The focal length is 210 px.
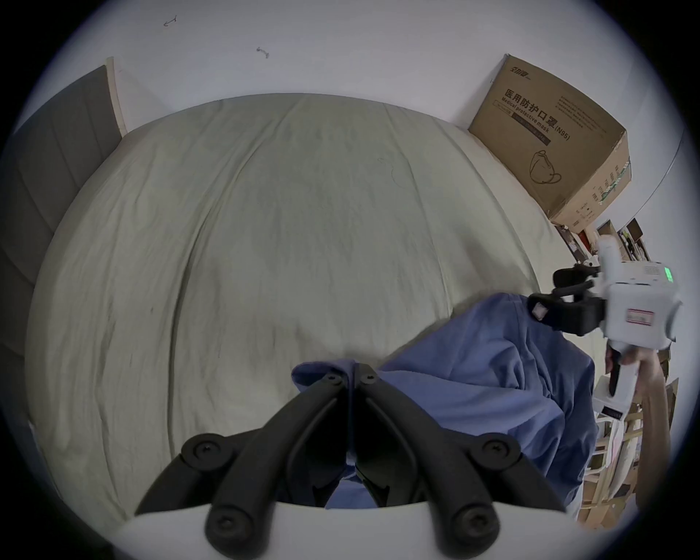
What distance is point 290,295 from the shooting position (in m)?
0.18

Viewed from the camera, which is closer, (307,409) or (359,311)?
(307,409)

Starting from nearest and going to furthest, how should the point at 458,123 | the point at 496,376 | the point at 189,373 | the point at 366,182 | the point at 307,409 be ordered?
the point at 307,409 < the point at 189,373 < the point at 496,376 < the point at 366,182 < the point at 458,123

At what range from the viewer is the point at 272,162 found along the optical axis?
267 mm

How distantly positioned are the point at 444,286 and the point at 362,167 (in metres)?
0.22

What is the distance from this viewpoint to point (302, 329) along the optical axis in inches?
6.60

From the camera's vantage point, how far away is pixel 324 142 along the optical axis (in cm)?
32.1

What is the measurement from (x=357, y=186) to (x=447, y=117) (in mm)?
851

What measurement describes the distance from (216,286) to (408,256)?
0.20 meters

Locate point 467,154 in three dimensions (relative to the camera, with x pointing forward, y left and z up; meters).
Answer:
(0.487, -0.357, 0.385)

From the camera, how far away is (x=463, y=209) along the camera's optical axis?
0.31 meters

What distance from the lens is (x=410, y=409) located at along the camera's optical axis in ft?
0.21

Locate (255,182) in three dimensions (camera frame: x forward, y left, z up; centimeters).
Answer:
(23.9, 12.7, 13.1)

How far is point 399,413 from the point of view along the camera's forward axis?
0.206 ft

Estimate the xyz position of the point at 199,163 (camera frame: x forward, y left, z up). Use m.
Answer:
(0.244, 0.245, 0.192)

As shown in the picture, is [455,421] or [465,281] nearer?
[455,421]

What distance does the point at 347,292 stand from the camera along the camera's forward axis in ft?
0.63

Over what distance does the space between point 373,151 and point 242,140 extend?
0.25 m

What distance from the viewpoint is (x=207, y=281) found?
0.17 m

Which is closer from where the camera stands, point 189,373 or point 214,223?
point 189,373

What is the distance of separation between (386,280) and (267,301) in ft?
0.38

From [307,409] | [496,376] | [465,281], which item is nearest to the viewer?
[307,409]

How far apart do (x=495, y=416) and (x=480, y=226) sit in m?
0.28
